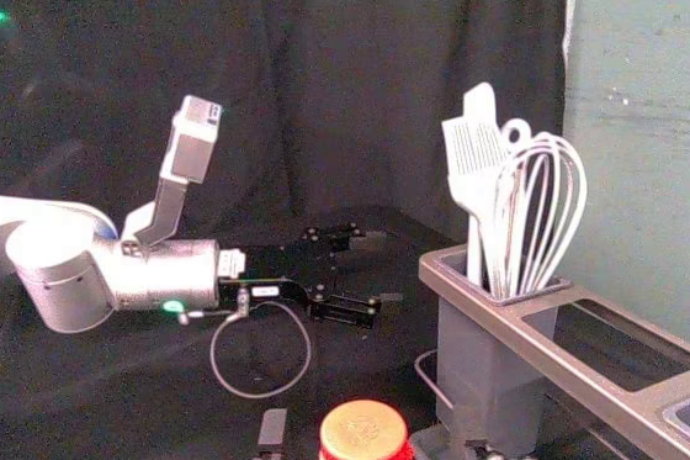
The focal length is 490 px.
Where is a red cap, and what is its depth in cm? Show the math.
Position in the image: (365, 454)
Opposite edges: (319, 457), (412, 457)
Size in the image = 412 - 319 = 93 px
True size ≈ 3.0 cm
Depth = focal length × true size / size in the image = 490 × 3.0 / 93 = 15.8 cm
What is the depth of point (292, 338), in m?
0.511
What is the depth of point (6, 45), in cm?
63.3
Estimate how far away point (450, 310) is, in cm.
29.6
